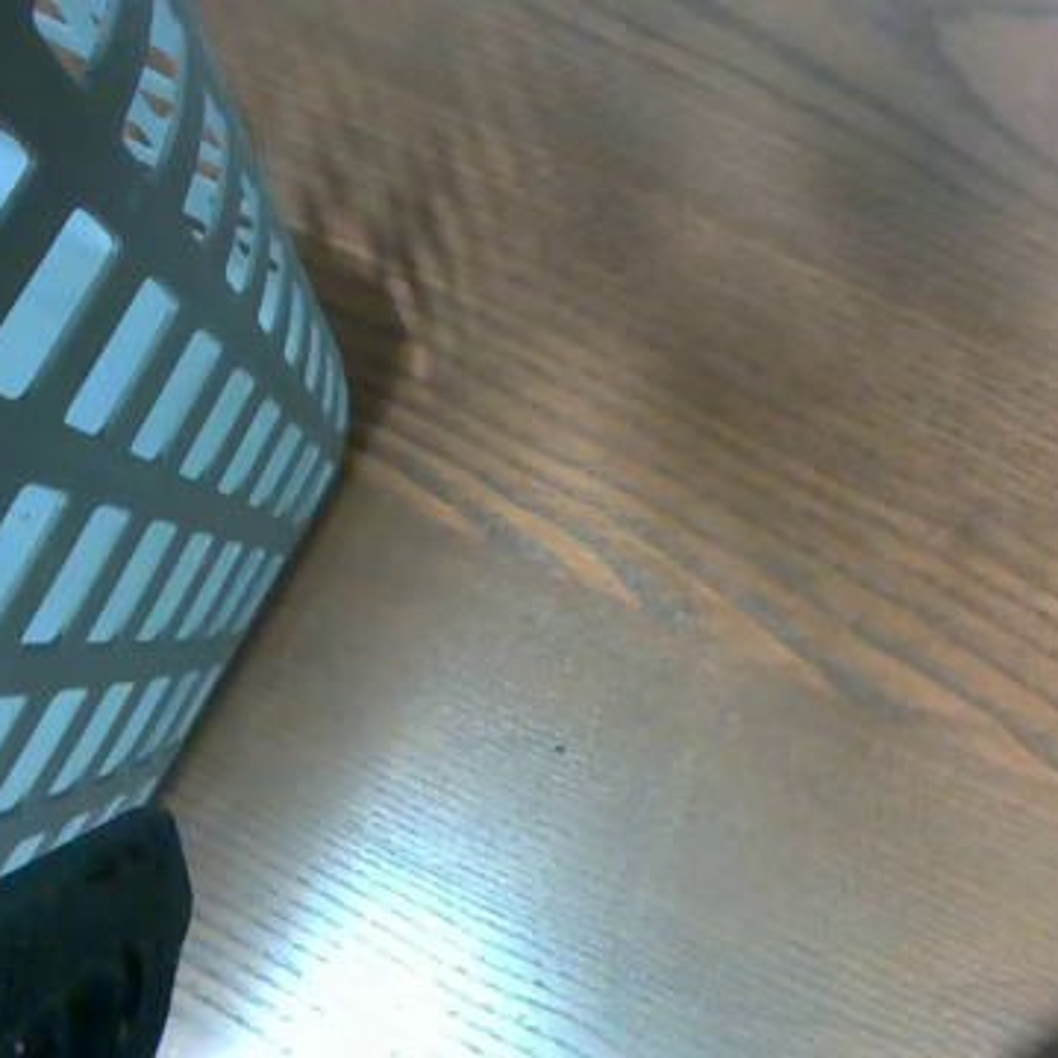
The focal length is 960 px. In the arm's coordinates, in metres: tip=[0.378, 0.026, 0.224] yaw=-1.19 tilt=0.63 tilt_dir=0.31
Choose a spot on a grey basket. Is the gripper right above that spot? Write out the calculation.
Grey basket: at (16, 386)
Spot straight below the gripper: (590, 748)
Gap right in the picture ≈ -0.080 m
Gap up in the picture ≈ 0.056 m
Picture right, in the arm's axes = (cos(yaw), sin(yaw)) = (cos(-1.19), sin(-1.19)) = (0.372, -0.928)
Picture up, in the arm's axes = (-sin(yaw), cos(yaw)) = (0.928, 0.372)
Move = gap right * picture right + gap up * picture up = -0.080 * (0.372, -0.928) + 0.056 * (0.928, 0.372) = (0.022, 0.095) m
Target = tip + move = (0.378, 0.026) + (0.022, 0.095) = (0.400, 0.121) m
Distance to move = sqrt(0.022^2 + 0.095^2) = 0.098 m
Lined up (within 0.02 m)? 0.098 >= 0.02, so no
